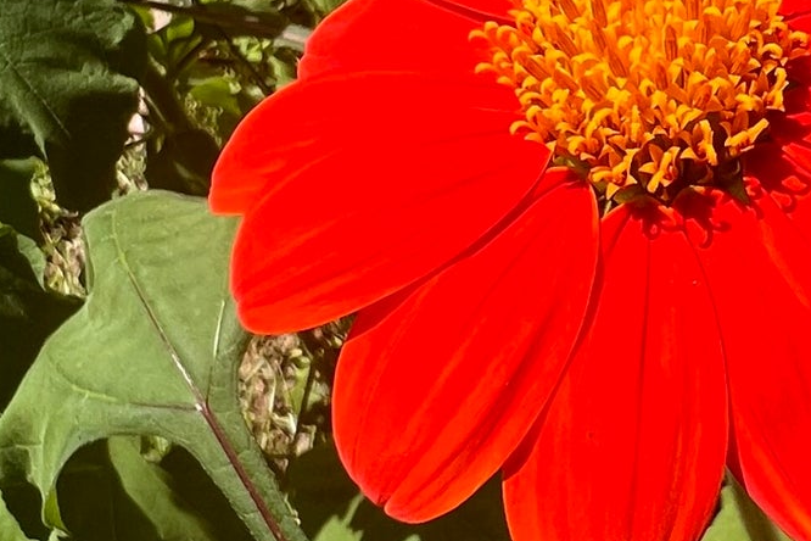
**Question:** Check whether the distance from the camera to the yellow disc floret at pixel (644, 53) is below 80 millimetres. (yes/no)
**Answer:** no

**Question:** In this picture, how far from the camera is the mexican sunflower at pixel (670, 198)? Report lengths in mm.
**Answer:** 210 millimetres

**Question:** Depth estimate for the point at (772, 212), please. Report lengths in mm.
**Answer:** 209 millimetres

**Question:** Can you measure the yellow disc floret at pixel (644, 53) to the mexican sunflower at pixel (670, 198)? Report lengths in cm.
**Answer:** 1.4 centimetres

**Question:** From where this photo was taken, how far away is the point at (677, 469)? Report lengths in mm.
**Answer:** 197 millimetres

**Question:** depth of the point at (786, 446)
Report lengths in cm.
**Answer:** 19.8 centimetres

